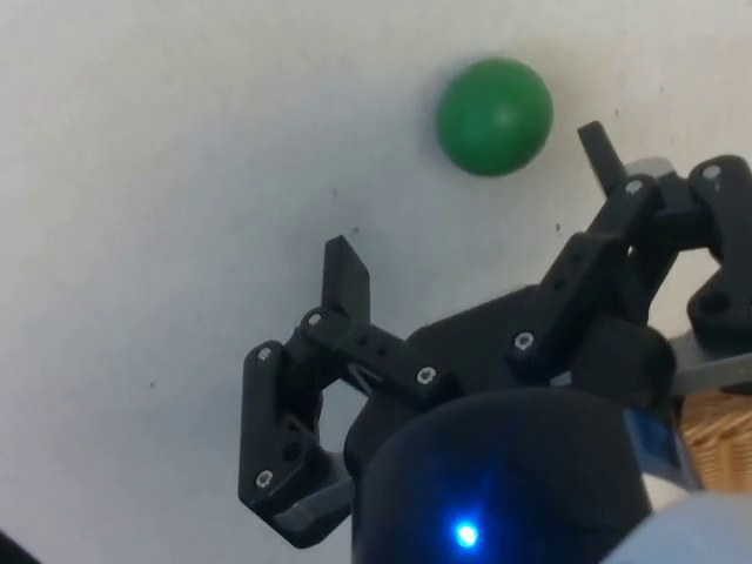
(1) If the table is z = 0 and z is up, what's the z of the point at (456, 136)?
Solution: 3.7 cm
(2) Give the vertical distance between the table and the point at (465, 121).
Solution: 3.8 cm
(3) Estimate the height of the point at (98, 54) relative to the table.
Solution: 0.0 cm
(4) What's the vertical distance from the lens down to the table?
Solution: 27.4 cm
